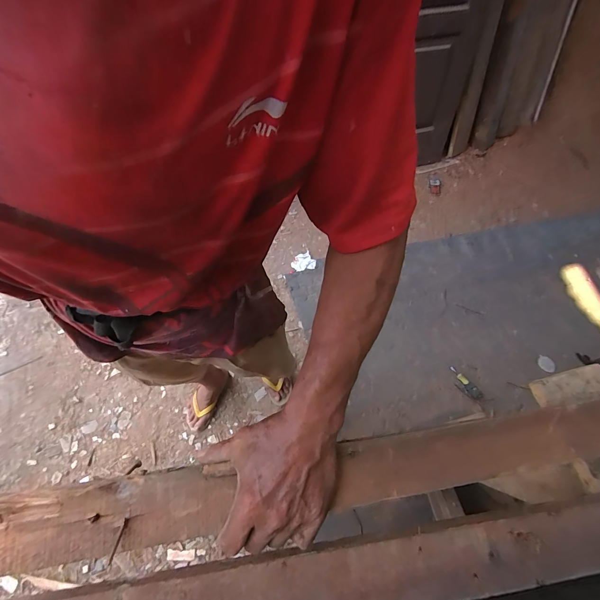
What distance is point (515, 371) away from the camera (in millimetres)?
1222

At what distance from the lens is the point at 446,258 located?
145.6cm

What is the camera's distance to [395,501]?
3.375ft

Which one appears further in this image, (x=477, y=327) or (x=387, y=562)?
(x=477, y=327)

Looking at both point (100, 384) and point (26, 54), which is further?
point (100, 384)

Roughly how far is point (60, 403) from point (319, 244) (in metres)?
1.215

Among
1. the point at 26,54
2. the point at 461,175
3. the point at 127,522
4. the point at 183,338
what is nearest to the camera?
the point at 26,54

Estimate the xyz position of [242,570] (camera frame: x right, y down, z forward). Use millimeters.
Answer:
(-54, 255, 290)

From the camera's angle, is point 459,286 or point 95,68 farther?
point 459,286

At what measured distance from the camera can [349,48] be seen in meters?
0.182

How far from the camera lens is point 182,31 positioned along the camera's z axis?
0.137 metres

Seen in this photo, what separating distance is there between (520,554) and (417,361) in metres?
0.955

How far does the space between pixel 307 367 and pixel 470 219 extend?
1486mm

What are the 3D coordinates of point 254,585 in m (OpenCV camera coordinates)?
(-0.042, 0.265, 0.287)

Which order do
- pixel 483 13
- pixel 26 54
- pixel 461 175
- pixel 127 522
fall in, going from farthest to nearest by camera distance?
pixel 461 175
pixel 483 13
pixel 127 522
pixel 26 54

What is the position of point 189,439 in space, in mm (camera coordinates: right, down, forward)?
(-401, 508, 1121)

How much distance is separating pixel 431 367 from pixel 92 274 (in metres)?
1.225

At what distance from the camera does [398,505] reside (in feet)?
3.327

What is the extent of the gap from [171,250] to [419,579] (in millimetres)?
385

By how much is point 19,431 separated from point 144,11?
1.479 meters

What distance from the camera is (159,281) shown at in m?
0.296

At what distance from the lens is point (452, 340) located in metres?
1.274

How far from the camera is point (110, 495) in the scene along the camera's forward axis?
289 millimetres
